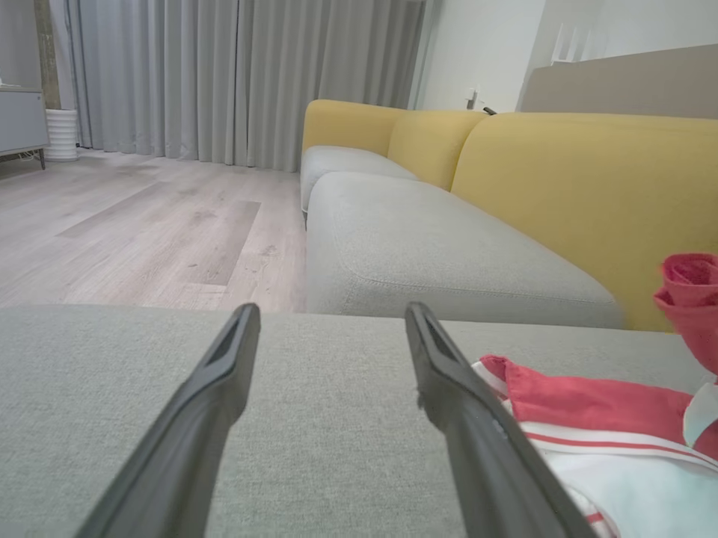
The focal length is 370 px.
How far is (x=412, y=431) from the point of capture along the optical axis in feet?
0.801

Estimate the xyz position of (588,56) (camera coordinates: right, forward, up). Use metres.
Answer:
(1.016, 1.689, 0.943)

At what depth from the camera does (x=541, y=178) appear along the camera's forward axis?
1.070m

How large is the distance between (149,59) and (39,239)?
98.73 inches

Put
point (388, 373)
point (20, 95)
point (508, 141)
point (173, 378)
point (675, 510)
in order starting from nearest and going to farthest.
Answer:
1. point (675, 510)
2. point (173, 378)
3. point (388, 373)
4. point (508, 141)
5. point (20, 95)

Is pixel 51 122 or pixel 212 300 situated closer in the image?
pixel 212 300

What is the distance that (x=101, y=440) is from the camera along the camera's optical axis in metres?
0.199

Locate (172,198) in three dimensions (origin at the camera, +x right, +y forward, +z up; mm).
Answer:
(-1089, 2061, 415)

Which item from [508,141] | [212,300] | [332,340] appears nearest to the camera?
[332,340]

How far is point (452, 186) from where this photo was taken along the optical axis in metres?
1.646

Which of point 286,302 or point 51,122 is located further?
point 51,122

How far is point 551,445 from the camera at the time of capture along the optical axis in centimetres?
22.4

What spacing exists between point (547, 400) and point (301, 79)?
3587 mm

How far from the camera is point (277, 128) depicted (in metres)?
3.408

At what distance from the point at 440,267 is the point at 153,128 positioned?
351.9 cm

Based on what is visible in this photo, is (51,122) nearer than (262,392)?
No

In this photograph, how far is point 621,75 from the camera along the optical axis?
1.224 m

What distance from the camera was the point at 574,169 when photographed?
948 millimetres

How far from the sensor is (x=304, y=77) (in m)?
3.288

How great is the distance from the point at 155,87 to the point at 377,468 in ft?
12.571

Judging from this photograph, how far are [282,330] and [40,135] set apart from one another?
2.810 metres

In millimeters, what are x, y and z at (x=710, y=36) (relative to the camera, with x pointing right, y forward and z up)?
(1135, 1214, 754)

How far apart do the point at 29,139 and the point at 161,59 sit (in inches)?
56.81
